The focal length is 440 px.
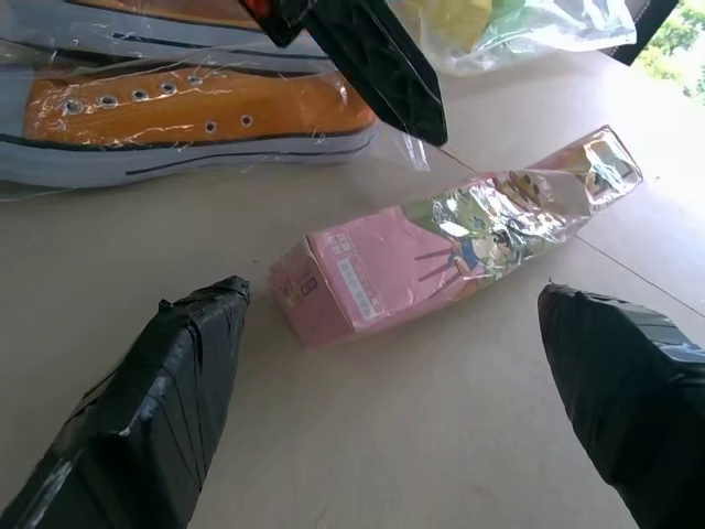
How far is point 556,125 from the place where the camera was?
0.370 metres

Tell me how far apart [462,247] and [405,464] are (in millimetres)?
96

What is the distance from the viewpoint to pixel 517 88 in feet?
1.258

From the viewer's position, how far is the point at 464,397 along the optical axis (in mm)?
193

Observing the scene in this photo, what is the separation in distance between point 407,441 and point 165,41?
0.753 feet

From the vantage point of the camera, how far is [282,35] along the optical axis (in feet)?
0.607

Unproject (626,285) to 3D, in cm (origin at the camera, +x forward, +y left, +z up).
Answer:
(27.0, -17.4, -1.5)

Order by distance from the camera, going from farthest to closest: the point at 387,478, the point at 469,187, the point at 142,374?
the point at 469,187 > the point at 387,478 > the point at 142,374

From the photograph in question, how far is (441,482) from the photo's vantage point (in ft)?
0.552

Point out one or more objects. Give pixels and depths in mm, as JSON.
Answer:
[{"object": "long pink wrapped box", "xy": [379, 265], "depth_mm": 171}]

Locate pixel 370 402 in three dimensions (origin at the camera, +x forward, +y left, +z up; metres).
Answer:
(0.180, -0.010, -0.058)

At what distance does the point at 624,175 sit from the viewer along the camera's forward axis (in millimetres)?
268

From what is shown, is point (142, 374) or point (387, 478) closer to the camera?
point (142, 374)

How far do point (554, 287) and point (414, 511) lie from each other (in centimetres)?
10.8

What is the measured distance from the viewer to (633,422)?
6.7 centimetres

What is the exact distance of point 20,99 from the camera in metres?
0.190

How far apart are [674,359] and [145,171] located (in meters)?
0.207

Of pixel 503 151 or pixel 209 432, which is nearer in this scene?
pixel 209 432
